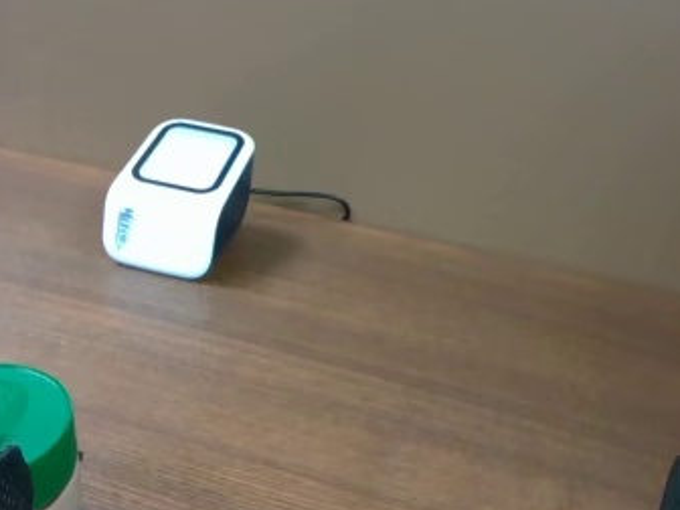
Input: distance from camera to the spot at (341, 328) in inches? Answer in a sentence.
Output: It's roughly 19in from the lens.
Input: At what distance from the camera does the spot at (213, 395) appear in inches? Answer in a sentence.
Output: The depth is 15in.
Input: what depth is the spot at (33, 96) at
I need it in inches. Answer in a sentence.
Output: The depth is 26in.
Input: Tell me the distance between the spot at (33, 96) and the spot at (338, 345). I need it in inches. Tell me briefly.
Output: Approximately 17in.
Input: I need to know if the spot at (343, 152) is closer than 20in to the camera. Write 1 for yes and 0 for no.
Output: 0
